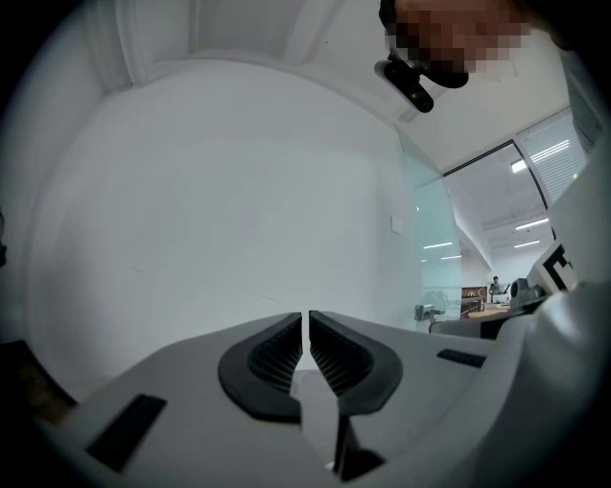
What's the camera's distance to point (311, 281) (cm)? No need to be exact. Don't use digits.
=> Fifty centimetres
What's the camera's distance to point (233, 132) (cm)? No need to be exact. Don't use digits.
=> Forty-nine centimetres
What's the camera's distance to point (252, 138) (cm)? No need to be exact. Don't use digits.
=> Fifty-two centimetres
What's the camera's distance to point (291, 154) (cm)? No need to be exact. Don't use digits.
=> Fifty-seven centimetres
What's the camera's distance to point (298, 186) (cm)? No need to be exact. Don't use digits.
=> Fifty-five centimetres
